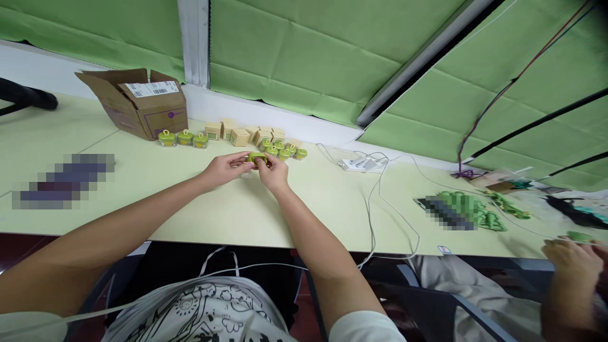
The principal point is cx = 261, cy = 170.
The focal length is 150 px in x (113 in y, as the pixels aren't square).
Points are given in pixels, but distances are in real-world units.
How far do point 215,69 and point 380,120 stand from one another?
704mm

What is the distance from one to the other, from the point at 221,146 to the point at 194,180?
0.896 ft

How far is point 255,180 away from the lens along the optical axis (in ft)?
1.440

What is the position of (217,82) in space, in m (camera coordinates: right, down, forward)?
(-0.170, -0.454, 0.582)

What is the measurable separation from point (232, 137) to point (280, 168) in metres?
0.314

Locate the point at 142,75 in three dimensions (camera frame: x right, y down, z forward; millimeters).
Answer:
(-356, -376, 449)

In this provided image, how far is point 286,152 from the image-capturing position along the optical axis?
21.24 inches

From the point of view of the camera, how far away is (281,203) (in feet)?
1.090

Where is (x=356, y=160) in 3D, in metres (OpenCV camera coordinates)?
(0.384, -0.062, 0.610)

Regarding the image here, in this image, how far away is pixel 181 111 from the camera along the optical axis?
489 mm

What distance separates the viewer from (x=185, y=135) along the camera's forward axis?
0.481 meters

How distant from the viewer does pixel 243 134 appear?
1.709 ft

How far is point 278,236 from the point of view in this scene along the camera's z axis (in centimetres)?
34.2

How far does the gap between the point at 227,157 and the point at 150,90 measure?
12.90 inches

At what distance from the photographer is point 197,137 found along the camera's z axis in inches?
19.06

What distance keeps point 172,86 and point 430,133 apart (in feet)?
3.468

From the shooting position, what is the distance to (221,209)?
1.220 ft

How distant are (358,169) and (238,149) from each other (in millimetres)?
496
